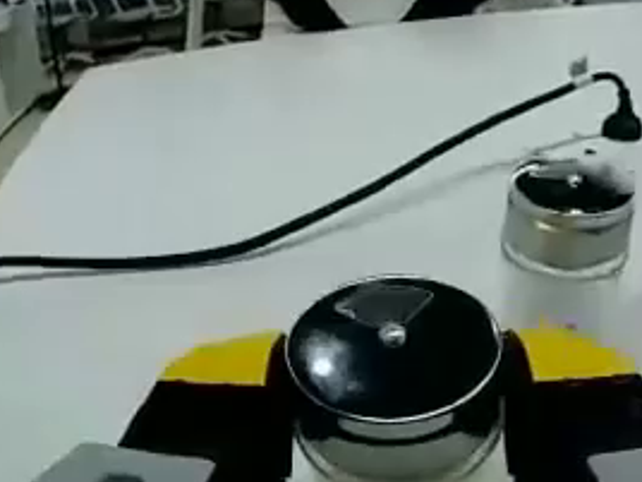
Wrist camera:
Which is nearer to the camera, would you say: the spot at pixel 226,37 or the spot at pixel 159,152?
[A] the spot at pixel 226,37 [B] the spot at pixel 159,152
B
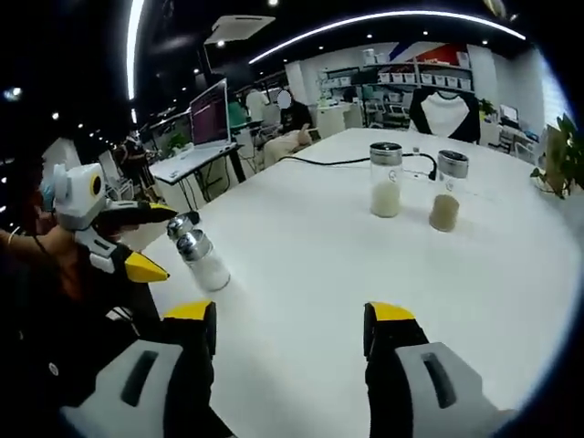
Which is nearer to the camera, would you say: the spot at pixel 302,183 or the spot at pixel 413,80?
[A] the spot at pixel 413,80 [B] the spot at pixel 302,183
B
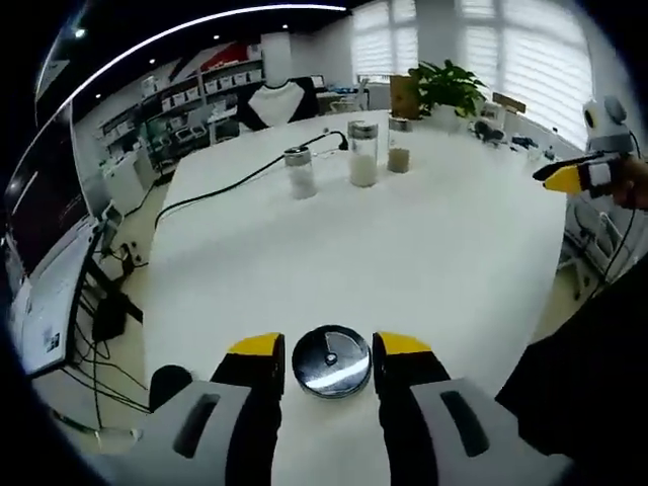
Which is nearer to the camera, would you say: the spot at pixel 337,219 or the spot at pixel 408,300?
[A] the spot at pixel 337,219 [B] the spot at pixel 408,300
B
